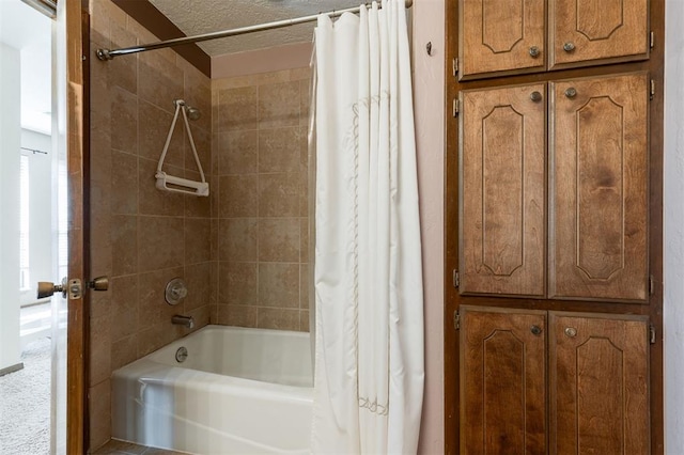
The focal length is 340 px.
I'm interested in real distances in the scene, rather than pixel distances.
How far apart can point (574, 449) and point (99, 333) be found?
6.32 ft

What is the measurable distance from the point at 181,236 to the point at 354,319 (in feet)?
4.69

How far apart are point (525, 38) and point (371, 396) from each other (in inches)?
51.4

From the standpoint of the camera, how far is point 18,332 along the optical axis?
2756 mm

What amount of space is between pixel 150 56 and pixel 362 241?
1.67 m

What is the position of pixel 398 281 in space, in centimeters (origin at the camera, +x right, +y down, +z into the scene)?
(20, 19, 122)

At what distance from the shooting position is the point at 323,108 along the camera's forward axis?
1313mm

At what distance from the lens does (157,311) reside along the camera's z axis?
77.7 inches

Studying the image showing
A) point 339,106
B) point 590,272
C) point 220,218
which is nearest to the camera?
point 590,272

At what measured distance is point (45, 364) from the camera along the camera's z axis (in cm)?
285

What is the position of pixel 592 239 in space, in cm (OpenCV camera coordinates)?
(76, 4, 102)

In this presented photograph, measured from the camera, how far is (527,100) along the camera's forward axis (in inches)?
42.1

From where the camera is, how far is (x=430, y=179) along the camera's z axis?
48.3 inches

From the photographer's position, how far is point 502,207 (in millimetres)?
1087

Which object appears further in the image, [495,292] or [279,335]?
[279,335]

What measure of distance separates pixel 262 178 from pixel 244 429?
1.52 metres

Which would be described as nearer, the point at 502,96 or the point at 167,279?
the point at 502,96

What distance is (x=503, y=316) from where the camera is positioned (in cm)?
109

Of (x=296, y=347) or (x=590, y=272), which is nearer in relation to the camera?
(x=590, y=272)

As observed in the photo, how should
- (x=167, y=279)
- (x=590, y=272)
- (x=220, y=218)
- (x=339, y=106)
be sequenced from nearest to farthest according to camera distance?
1. (x=590, y=272)
2. (x=339, y=106)
3. (x=167, y=279)
4. (x=220, y=218)

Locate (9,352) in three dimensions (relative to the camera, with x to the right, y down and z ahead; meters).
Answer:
(-2.63, 0.99, 2.68)

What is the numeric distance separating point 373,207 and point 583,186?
2.14 ft

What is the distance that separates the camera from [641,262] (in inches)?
38.8
